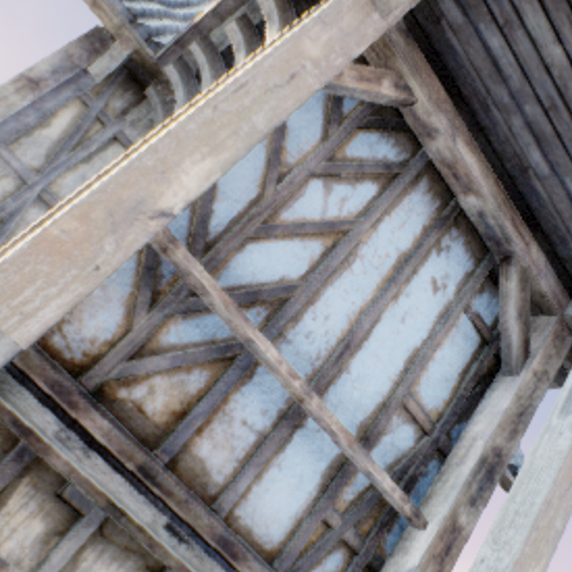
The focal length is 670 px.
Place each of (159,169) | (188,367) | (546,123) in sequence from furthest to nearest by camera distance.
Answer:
1. (546,123)
2. (188,367)
3. (159,169)

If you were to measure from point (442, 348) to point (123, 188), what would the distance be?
2.83 m

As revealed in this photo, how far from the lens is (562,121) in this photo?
12.8ft

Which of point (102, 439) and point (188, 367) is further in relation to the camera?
point (188, 367)

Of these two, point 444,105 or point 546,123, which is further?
point 444,105

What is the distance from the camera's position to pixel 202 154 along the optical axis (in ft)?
8.65

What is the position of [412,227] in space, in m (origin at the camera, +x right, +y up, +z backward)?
(0.90, 0.41, -4.54)

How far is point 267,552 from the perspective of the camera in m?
3.74

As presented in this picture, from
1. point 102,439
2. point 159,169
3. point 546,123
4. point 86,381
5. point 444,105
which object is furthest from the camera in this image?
point 444,105

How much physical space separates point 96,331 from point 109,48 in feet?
13.3

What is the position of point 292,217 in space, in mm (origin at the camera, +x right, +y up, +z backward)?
(60, 414, -4019)

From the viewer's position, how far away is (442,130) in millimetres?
4266

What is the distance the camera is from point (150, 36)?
6148mm

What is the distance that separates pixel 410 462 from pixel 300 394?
3.82 feet

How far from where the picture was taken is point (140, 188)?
2.49 m

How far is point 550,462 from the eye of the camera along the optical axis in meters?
3.73

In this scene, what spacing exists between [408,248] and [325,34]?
6.09ft

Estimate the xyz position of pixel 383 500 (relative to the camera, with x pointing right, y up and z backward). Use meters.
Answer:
(0.64, -1.36, -4.20)

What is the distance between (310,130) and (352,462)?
207 cm

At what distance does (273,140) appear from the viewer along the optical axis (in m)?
3.96

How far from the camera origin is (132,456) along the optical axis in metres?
3.11

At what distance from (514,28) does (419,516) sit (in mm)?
2947

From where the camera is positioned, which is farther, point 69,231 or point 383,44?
point 383,44
